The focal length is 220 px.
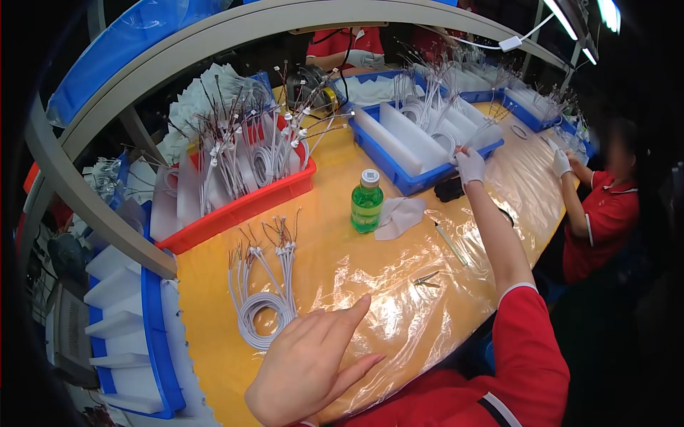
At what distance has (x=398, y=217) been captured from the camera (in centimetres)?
46.6

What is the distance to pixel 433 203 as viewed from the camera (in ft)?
1.662

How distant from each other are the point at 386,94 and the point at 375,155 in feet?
1.335

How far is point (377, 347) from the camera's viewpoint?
0.345 metres

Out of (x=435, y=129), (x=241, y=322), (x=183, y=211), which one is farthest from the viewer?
(x=435, y=129)

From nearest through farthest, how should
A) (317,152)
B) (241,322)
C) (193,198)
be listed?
1. (241,322)
2. (193,198)
3. (317,152)

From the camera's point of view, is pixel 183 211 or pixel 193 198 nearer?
pixel 183 211

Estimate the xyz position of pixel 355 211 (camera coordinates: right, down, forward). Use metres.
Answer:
(0.007, -0.011, 0.414)

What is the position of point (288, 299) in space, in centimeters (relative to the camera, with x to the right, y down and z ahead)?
(-11.1, 14.3, 36.0)

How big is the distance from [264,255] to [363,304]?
1.019 ft

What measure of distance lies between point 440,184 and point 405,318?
0.336m

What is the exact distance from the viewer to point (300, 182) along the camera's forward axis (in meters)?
0.480

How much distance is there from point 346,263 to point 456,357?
37.0 cm

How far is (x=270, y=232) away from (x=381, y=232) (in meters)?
0.242

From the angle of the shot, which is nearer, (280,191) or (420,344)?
(420,344)

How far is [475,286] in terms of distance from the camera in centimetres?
39.0

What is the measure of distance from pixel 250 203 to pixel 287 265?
159 mm

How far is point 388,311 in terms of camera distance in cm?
36.9

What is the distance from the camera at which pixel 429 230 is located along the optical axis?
1.531ft

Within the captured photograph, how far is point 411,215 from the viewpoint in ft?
1.539

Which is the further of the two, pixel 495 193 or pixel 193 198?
pixel 495 193

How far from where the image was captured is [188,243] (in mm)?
414

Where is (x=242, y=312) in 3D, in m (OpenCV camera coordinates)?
(-0.188, 0.163, 0.320)
